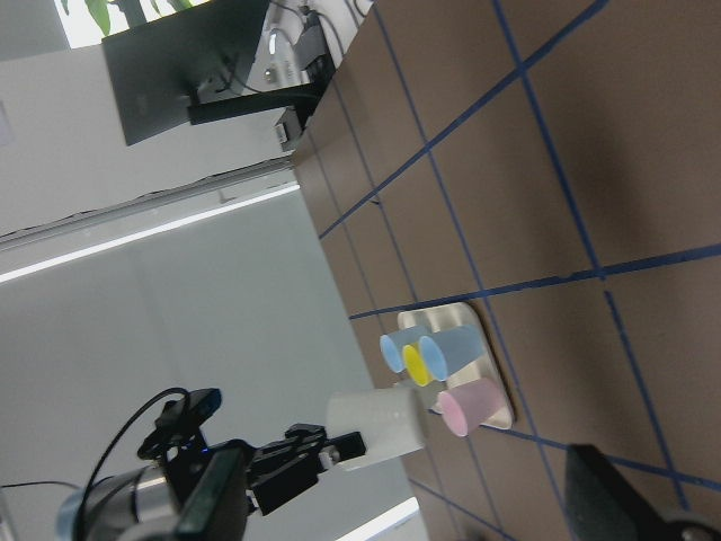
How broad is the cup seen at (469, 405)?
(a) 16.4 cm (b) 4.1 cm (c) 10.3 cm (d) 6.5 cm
d

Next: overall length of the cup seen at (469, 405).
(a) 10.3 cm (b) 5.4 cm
a

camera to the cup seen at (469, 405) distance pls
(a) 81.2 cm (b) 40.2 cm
a

